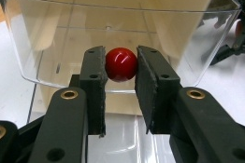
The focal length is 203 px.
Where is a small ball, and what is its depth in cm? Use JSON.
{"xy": [121, 64], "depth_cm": 10.1}
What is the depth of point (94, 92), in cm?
7.9
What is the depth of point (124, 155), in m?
0.211
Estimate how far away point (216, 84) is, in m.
0.296
